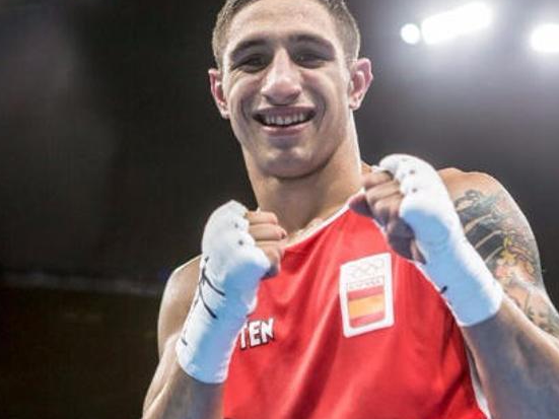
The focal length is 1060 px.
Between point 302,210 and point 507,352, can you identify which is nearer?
point 507,352

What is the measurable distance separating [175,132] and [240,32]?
3892 mm

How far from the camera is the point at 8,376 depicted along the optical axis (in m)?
5.90

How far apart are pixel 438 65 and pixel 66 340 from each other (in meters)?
2.62

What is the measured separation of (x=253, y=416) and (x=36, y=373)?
465 cm

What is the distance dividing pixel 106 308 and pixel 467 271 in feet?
16.1

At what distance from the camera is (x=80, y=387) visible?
607 cm

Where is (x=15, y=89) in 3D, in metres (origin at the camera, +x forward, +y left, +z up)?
(5.36, 1.33, 0.60)

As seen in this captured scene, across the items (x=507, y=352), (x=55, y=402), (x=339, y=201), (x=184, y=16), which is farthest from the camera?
(x=55, y=402)

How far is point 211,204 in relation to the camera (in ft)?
19.3

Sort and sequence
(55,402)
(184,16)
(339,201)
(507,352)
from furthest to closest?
(55,402)
(184,16)
(339,201)
(507,352)

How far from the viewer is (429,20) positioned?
5.35 metres

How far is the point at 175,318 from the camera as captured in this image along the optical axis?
189 cm

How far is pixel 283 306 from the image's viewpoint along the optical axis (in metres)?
1.66

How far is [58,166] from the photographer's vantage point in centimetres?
555

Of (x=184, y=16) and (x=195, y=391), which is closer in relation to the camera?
(x=195, y=391)

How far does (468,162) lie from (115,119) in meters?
1.94

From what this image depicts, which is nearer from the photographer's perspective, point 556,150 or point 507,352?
point 507,352

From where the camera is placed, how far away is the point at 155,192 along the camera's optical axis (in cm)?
589

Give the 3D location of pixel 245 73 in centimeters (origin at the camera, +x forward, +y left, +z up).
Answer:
(182, 6, 23)

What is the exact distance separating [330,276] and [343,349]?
5.4 inches

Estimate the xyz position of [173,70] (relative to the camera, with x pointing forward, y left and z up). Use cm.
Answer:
(543, 54, 71)

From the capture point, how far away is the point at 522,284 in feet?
5.18
